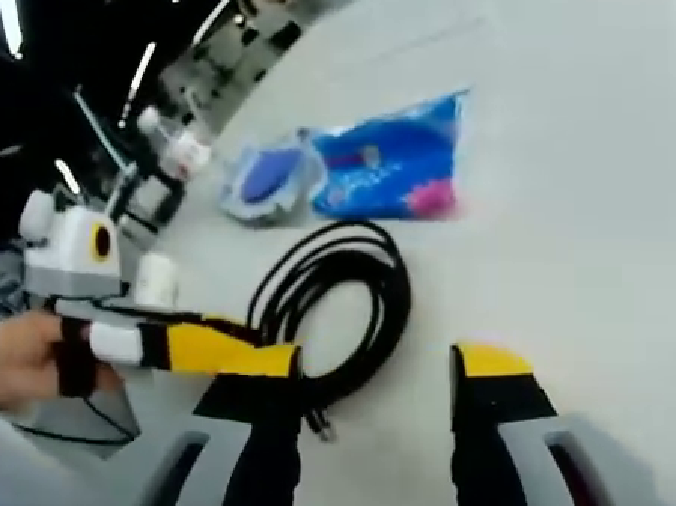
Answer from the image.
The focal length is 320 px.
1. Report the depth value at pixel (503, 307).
0.13 m
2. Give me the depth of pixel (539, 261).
0.13 m
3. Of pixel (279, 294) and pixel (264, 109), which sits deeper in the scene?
pixel (264, 109)
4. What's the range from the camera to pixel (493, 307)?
0.13 m
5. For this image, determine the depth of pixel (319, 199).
0.25 m
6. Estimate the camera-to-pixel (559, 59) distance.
0.16 m
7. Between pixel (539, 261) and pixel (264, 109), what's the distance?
0.62 m
